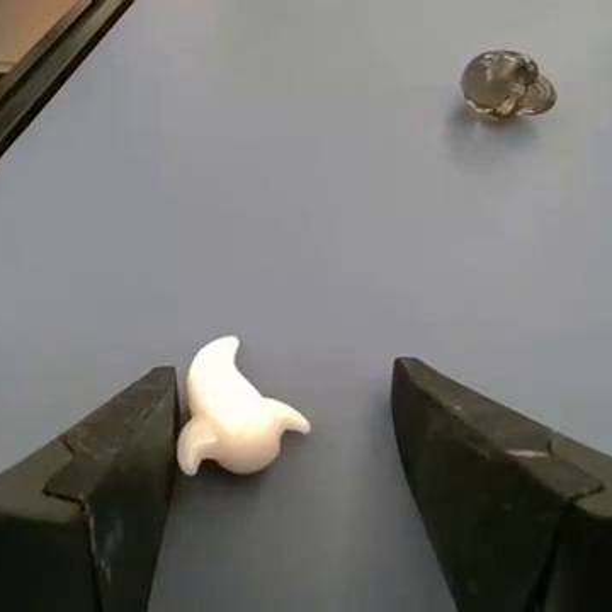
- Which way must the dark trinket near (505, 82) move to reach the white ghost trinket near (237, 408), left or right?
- Left
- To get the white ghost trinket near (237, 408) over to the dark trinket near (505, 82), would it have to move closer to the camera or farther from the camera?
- Farther
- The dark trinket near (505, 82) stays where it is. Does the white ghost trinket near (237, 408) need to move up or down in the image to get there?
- Up
